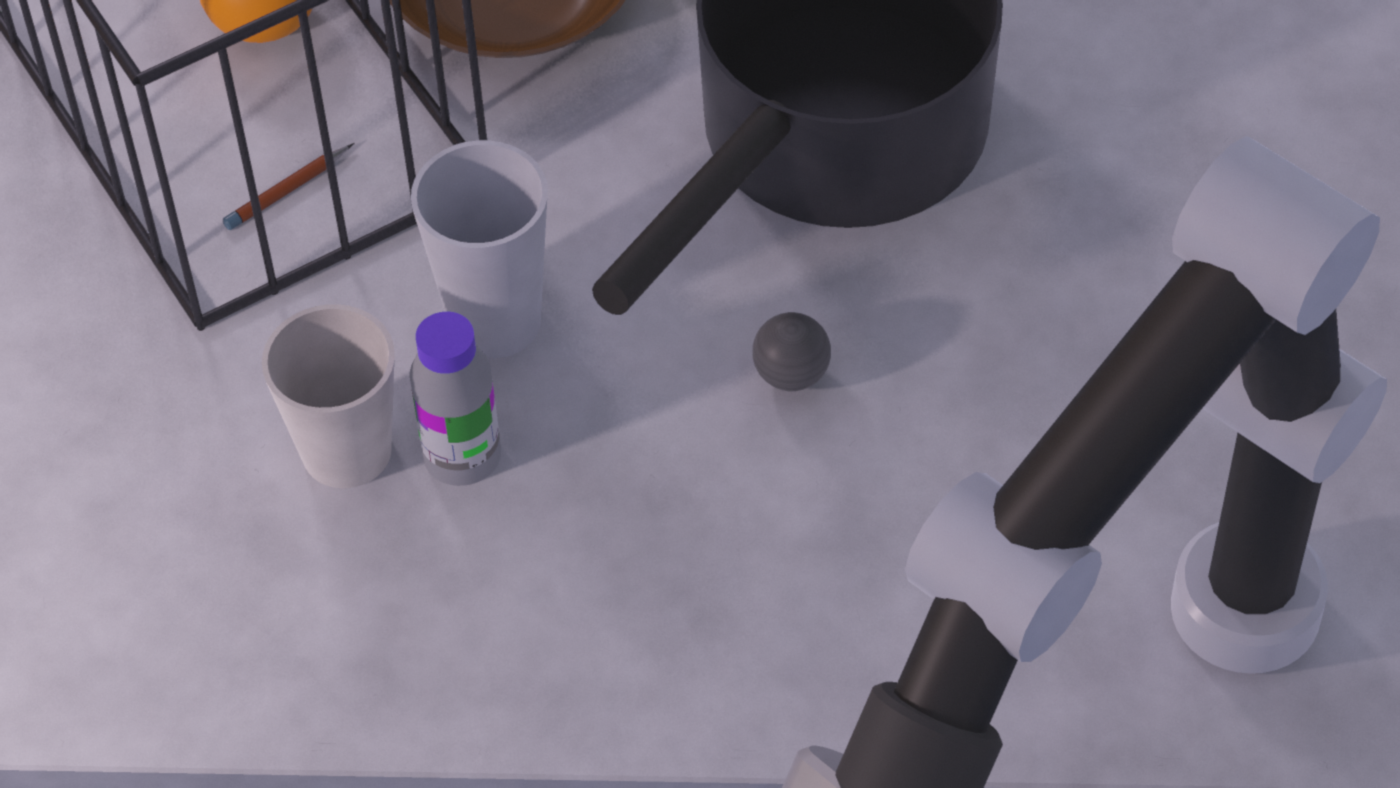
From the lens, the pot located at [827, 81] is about 1.88 m away.
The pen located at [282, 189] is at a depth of 1.84 m.
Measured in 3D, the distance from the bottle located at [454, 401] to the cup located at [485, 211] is 0.14 m.
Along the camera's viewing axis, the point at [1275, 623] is 1.63 m out.
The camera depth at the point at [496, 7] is 1.92 m.
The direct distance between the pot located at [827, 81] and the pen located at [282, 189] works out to 0.32 m.
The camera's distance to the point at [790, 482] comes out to 1.73 m.
